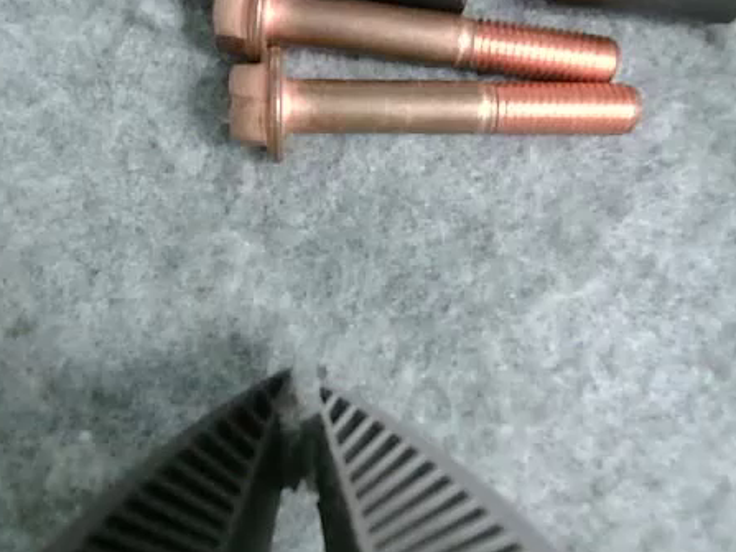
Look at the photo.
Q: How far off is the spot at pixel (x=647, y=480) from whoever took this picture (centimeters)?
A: Roughly 13.1 cm
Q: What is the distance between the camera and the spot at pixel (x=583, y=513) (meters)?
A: Roughly 0.131 m
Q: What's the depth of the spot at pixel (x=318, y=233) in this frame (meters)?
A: Roughly 0.136 m
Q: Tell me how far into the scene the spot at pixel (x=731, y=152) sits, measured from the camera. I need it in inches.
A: Roughly 5.4 in
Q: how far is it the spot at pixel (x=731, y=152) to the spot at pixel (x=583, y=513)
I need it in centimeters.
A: Roughly 7.0 cm
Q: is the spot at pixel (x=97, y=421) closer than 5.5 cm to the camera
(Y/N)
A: N
